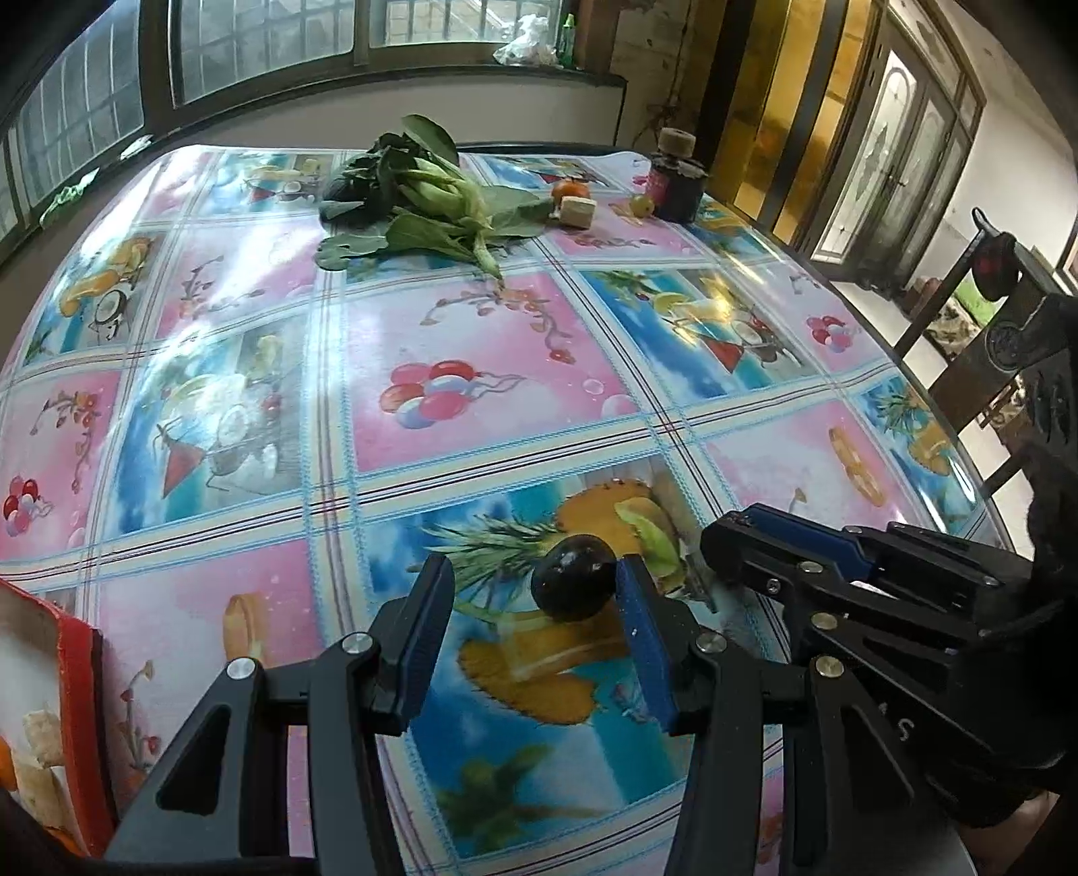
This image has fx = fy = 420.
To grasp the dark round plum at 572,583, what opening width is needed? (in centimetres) 2.9 cm.
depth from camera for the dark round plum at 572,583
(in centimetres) 12.0 cm.
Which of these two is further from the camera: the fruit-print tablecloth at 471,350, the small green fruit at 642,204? The small green fruit.
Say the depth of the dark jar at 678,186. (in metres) 0.309 m.
